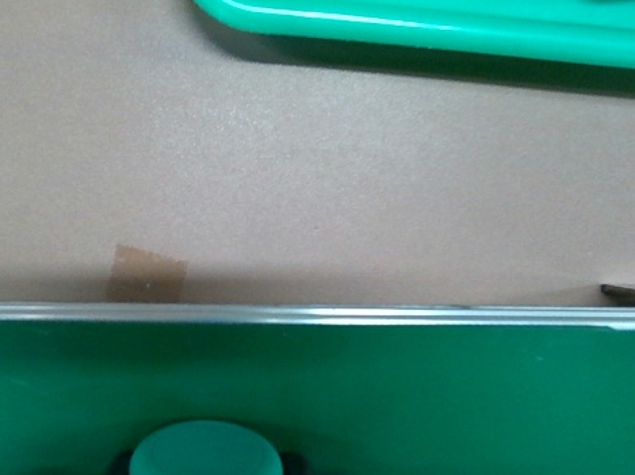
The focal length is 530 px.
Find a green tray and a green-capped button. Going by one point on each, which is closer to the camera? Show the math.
Green tray: at (558, 15), depth ≈ 19.9 cm
Green-capped button: at (199, 468), depth ≈ 13.0 cm
Comparison: 13.0 < 19.9
Answer: green-capped button
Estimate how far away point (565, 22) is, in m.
0.199
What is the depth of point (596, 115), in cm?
20.7
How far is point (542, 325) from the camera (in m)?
0.149
